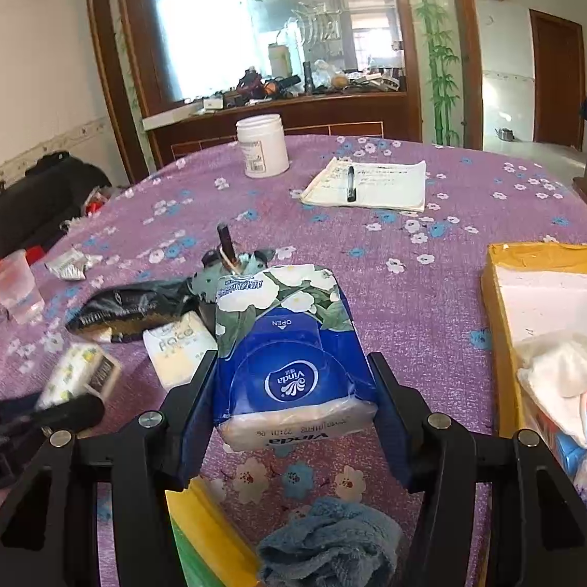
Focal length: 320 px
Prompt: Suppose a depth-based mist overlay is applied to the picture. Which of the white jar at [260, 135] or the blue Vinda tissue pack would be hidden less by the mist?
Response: The blue Vinda tissue pack.

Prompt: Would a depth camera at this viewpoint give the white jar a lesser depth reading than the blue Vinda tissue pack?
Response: No.

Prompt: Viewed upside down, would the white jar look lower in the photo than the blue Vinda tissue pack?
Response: Yes.

